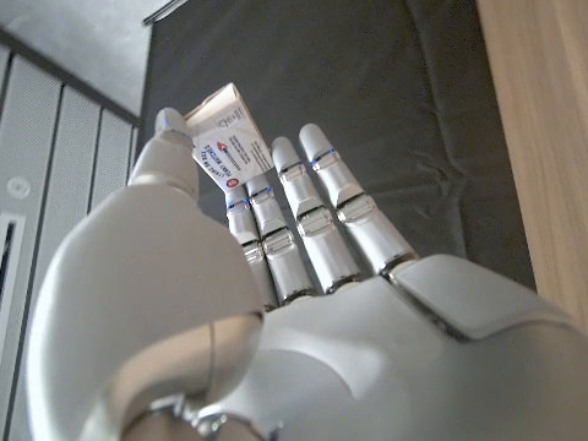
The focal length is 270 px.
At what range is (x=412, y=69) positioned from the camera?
0.532 m

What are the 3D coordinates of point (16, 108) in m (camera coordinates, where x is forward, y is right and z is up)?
(0.958, -1.084, 0.403)

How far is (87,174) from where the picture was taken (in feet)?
3.827

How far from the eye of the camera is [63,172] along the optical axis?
107.8 cm

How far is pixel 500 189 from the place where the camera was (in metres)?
0.438

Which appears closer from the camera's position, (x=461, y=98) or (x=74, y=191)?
(x=461, y=98)

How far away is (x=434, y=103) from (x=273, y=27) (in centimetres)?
44.6

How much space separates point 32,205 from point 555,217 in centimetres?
146.0

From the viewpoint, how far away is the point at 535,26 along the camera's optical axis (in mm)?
374

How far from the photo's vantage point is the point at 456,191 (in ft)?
1.505

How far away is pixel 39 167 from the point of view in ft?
3.279

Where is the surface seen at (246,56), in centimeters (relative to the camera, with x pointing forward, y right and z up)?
(72.1, -12.8, 39.7)

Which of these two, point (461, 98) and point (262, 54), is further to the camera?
point (262, 54)

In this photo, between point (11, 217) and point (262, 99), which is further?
point (11, 217)

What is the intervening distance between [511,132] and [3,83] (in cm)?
154.7

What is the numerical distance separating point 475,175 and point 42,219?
139.5 centimetres

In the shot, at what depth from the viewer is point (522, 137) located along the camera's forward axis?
1.374ft
